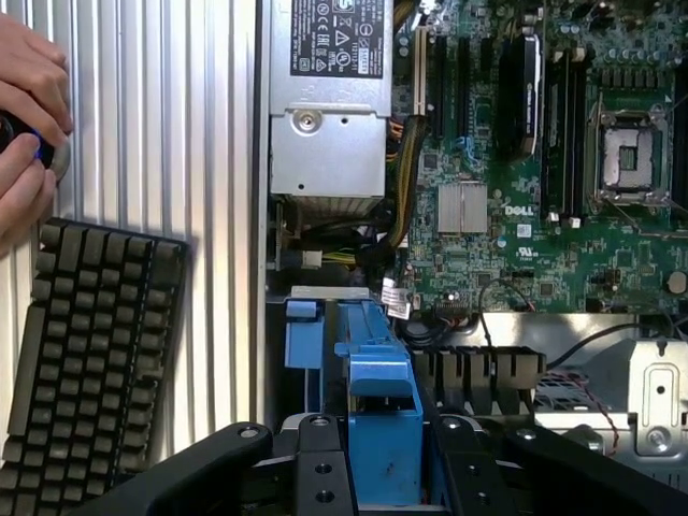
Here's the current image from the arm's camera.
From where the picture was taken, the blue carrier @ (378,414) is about 4.9 in away.
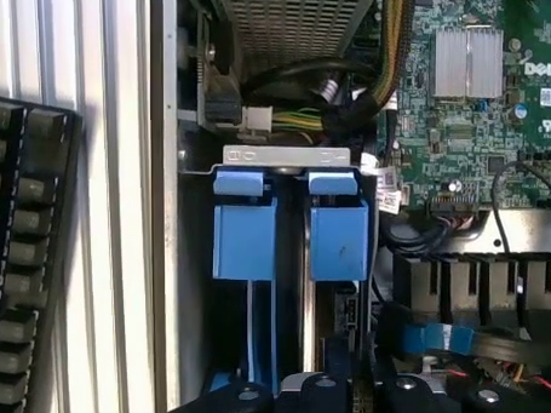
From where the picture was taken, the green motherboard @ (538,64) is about 11.7 in away.
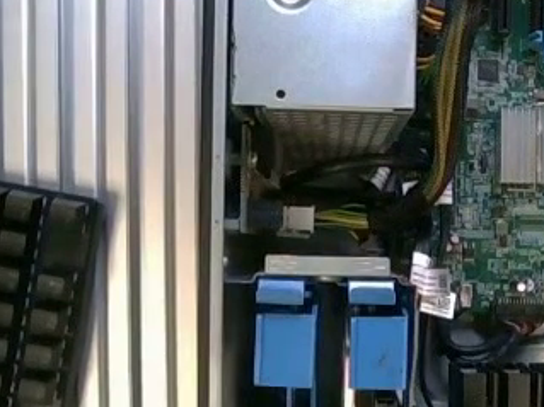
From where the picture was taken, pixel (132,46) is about 16.4 in away.
